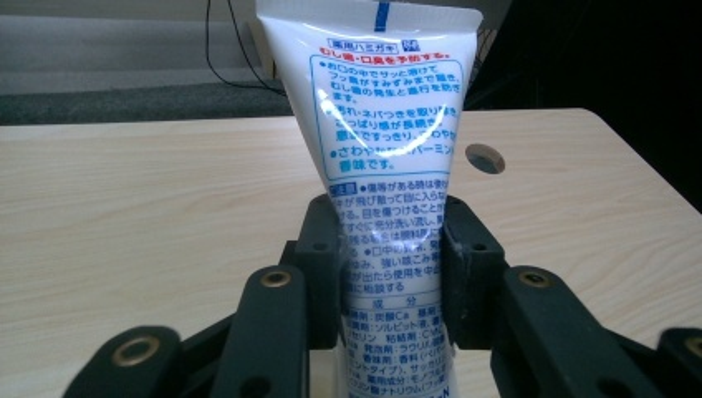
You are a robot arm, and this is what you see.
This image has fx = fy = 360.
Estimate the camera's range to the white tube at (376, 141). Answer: 8.8 cm
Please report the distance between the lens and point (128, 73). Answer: 124.2 cm
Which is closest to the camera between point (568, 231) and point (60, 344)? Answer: Point (60, 344)
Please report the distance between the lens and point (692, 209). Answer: 43.5 cm
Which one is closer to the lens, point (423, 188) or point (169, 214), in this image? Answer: Point (423, 188)
